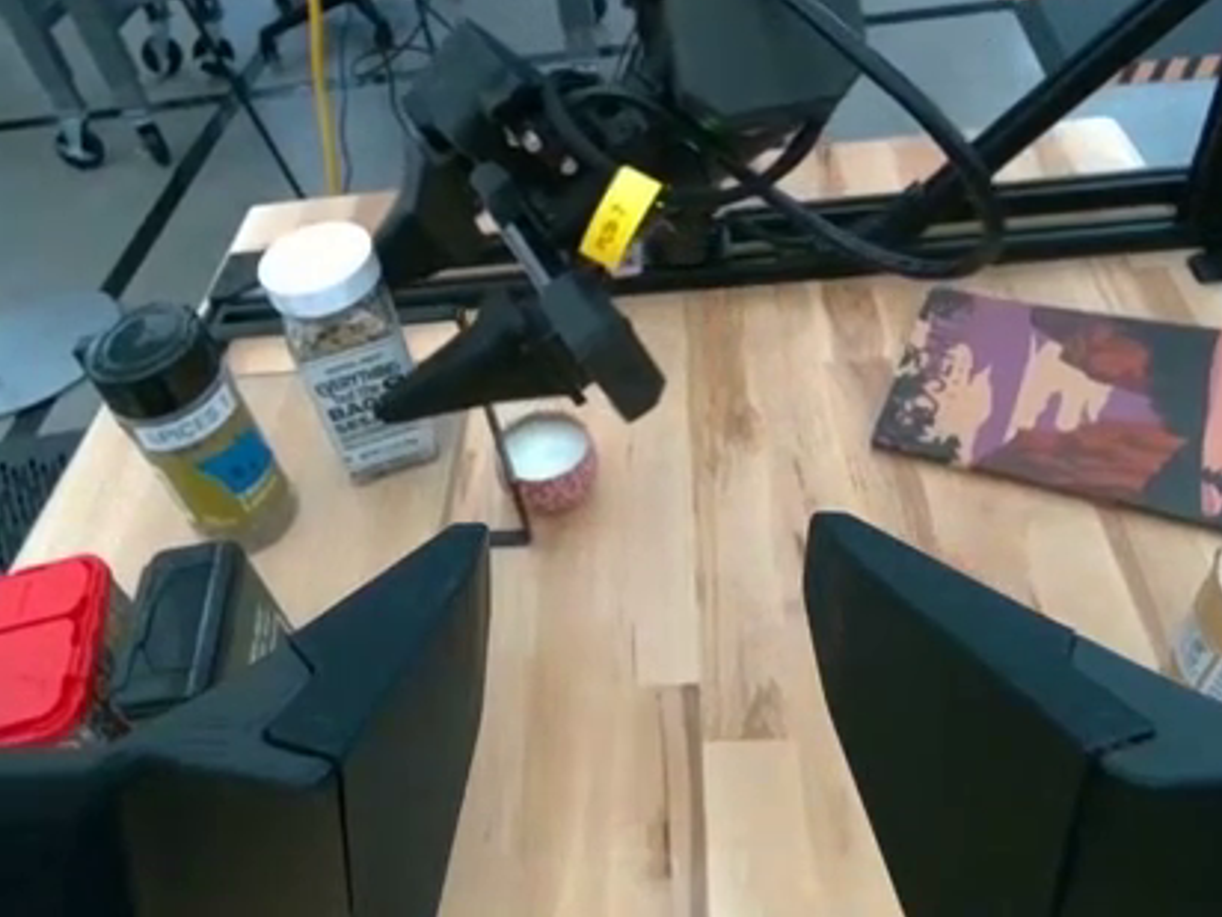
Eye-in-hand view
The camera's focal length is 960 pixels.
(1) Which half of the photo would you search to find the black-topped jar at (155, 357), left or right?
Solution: left
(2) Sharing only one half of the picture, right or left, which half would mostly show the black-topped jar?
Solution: left
